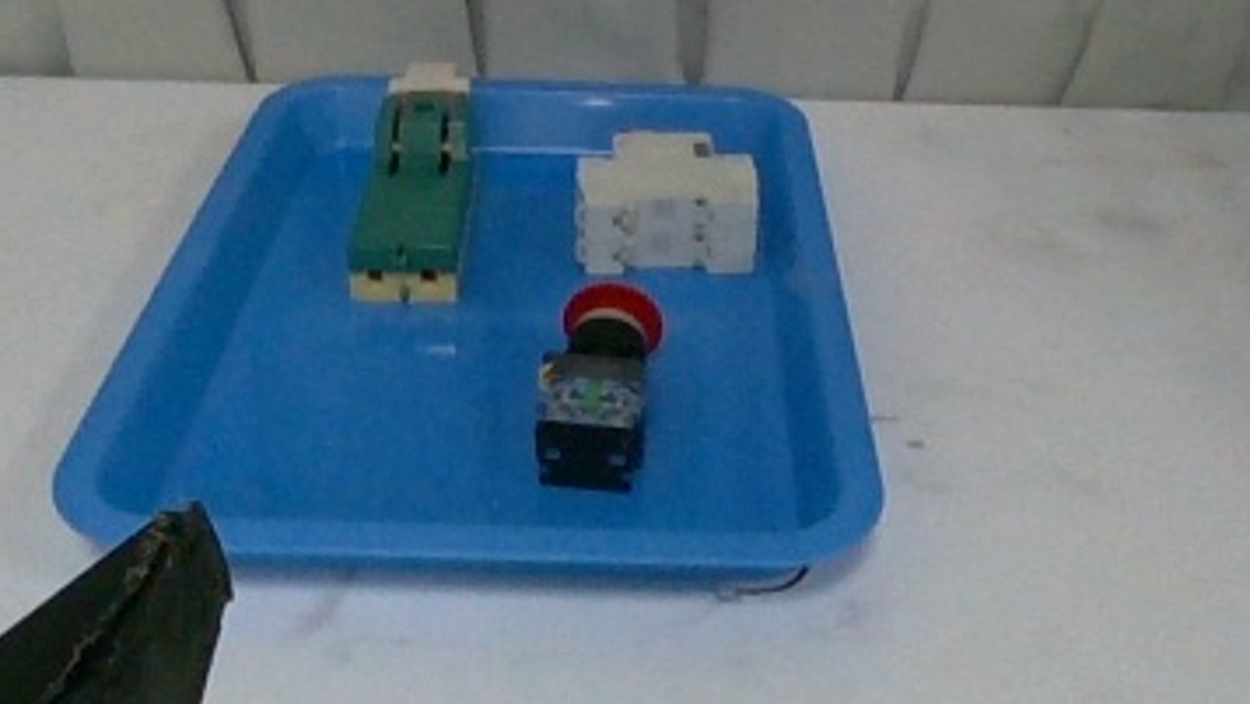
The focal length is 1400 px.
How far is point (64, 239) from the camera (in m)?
0.62
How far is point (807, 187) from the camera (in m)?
0.62
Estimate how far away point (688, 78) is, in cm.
74.6
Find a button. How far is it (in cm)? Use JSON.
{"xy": [596, 387], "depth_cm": 48.1}
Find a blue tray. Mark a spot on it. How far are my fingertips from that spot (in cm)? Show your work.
Where the fingertips would meet: pixel (762, 526), depth: about 10.2 cm
Blue tray: pixel (257, 387), depth: about 52.9 cm
Forward = object depth - fingertip depth = 52.9 - 10.2 = 42.7 cm
Right of the fingertips: about -15.4 cm
Down from the fingertips: about 3.8 cm
Straight-line distance = sqrt(forward^2 + right^2 + down^2) = sqrt(42.7^2 + (-15.4)^2 + 3.8^2) = 45.6 cm
